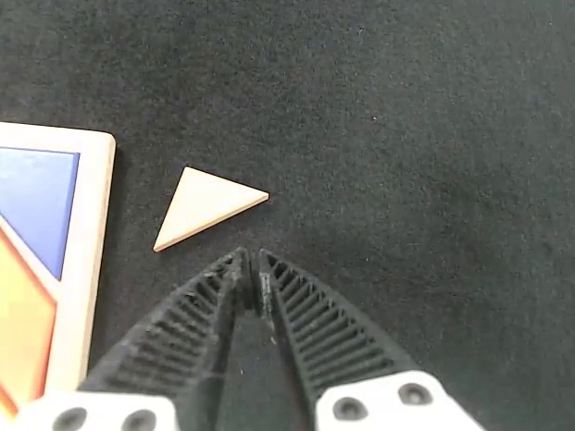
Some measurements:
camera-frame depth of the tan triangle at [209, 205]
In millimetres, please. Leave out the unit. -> 166
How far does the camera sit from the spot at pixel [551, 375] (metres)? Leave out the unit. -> 0.18
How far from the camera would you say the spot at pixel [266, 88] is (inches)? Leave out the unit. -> 7
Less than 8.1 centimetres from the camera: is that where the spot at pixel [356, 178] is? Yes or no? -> no
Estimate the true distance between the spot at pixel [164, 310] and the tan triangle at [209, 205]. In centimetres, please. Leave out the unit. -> 7
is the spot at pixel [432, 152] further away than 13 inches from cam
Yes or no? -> no
